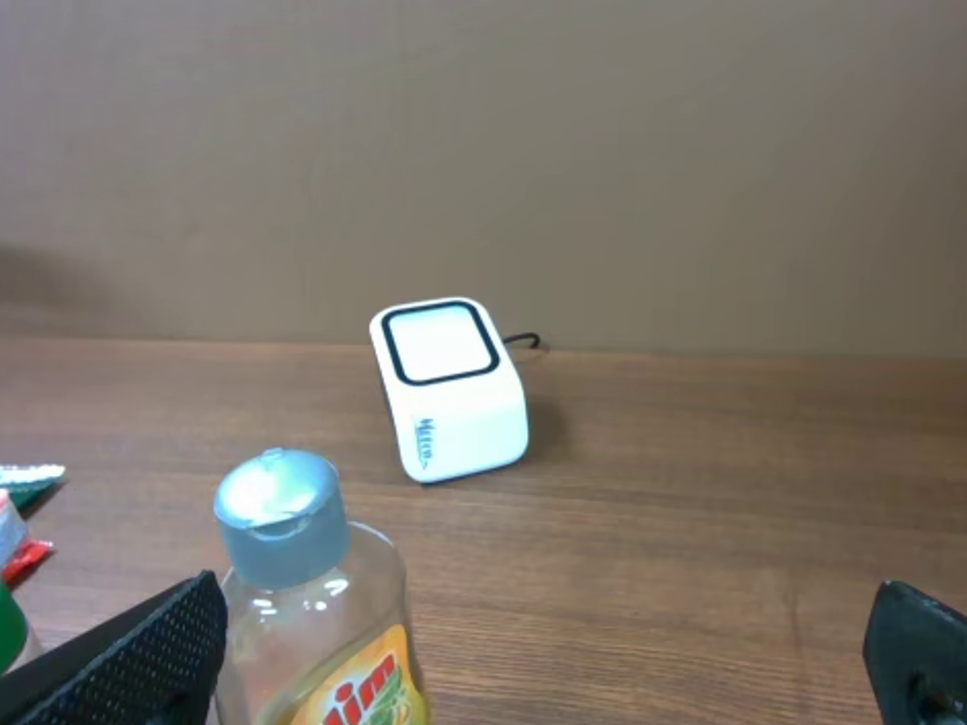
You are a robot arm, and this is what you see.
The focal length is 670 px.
The arm brings its fingertips to the bottle seen at (321,670) by translating the gripper 6.1 centimeters to the left, 7.9 centimeters down and 5.8 centimeters forward.
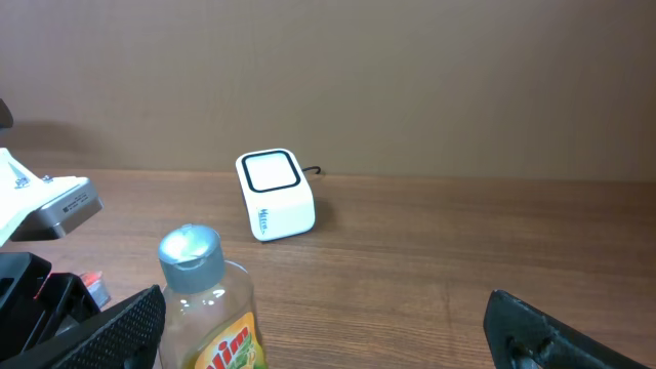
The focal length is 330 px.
The arm brings its fingertips to the bottle by translating the gripper 6.2 centimeters to the left, 7.9 centimeters down and 5.7 centimeters forward.
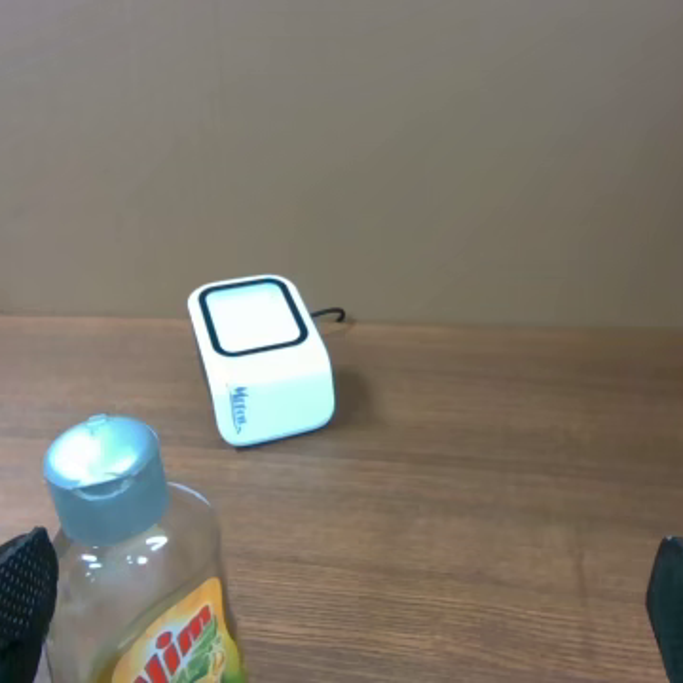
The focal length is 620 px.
The arm brings its fingertips to the bottle by translating the gripper 6.2 centimeters to the left, 8.0 centimeters down and 5.7 centimeters forward.
